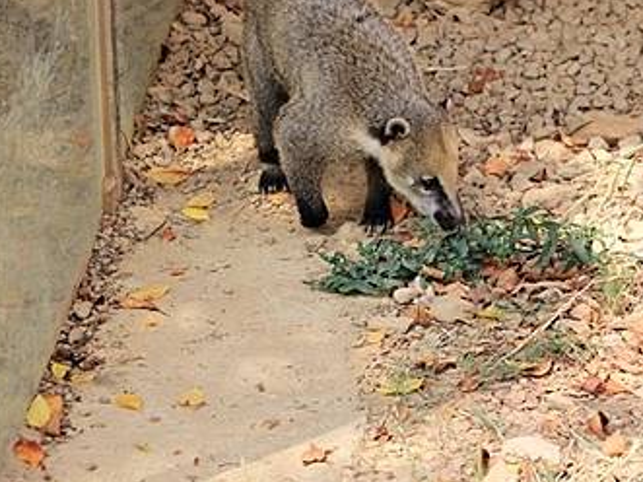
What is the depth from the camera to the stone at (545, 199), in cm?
691.0
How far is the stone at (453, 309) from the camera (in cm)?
612.5
